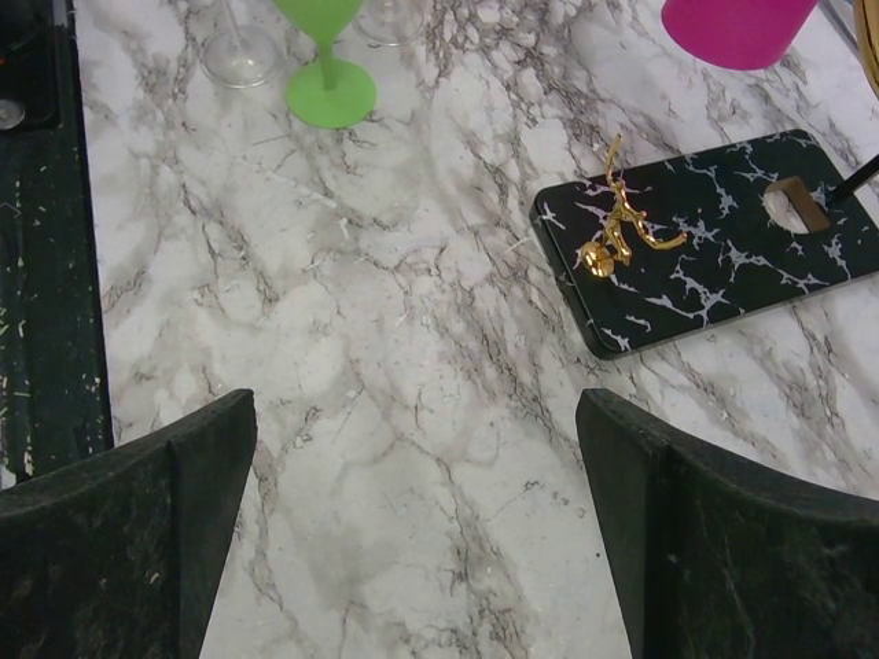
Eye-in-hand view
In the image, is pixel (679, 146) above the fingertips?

yes

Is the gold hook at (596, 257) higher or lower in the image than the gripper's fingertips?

higher

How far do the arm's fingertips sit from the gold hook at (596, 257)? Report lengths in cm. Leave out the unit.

27.9

